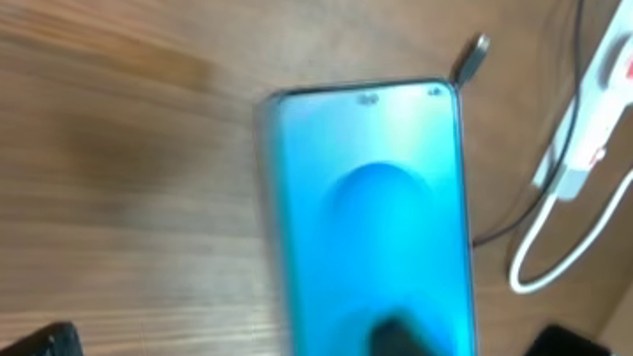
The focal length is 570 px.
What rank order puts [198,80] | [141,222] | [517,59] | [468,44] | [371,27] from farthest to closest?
[517,59] > [468,44] > [371,27] > [141,222] > [198,80]

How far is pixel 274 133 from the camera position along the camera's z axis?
0.544 ft

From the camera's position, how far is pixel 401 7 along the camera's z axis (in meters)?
0.31

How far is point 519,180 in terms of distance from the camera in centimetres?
47.4

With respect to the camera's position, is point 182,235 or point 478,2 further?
point 478,2

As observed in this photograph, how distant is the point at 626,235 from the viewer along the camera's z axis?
0.69 metres

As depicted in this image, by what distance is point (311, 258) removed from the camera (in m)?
0.17

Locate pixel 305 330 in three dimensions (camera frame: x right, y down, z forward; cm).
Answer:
(-0.3, 4.5, 17.4)

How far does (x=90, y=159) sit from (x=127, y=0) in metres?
0.07

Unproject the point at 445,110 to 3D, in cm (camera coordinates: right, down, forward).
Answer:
(4.2, -2.2, 18.2)

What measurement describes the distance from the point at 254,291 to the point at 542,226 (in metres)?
0.29

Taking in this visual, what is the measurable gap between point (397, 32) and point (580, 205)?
14.07 inches

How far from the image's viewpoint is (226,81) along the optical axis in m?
0.27

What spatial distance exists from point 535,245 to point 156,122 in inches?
16.41

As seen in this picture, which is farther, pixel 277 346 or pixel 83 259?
pixel 277 346

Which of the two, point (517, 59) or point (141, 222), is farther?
point (517, 59)

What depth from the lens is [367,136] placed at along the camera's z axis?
0.569ft

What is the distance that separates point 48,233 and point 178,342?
11.1 centimetres

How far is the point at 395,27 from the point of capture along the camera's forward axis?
0.32 m

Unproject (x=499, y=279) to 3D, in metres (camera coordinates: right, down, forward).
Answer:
(0.176, 0.097, 0.540)

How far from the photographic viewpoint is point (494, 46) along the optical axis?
0.37 m

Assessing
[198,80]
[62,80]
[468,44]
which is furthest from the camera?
[468,44]

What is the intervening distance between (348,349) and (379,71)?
18.7 centimetres
